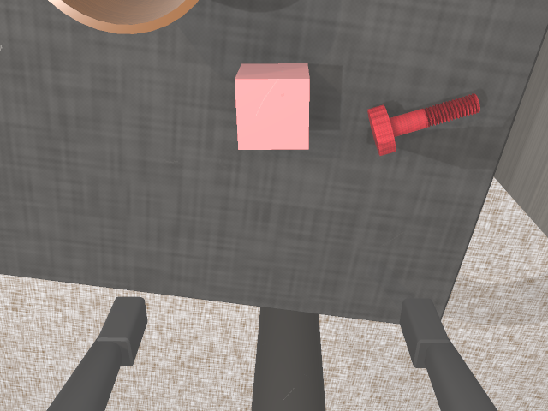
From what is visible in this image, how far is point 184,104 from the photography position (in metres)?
0.258

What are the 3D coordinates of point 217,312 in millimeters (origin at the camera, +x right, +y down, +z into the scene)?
(-128, 239, 1120)

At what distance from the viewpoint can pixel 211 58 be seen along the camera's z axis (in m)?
0.247

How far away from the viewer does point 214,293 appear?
1.026 feet

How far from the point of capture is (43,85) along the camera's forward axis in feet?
0.839

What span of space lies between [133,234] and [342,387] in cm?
104.3

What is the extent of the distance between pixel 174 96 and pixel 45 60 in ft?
0.215

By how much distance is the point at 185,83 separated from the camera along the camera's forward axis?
0.830 ft

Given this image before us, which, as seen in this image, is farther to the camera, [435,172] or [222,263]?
[222,263]

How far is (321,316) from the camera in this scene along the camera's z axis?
1.116m

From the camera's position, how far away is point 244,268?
0.303m

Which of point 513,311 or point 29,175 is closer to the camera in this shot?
point 29,175

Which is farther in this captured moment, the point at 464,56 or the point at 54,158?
the point at 54,158

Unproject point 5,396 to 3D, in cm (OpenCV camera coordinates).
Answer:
(-68.1, 48.3, 126.6)

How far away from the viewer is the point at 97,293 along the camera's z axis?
1.107m

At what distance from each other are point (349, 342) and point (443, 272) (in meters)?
0.895

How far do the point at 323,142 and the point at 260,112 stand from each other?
0.171 ft
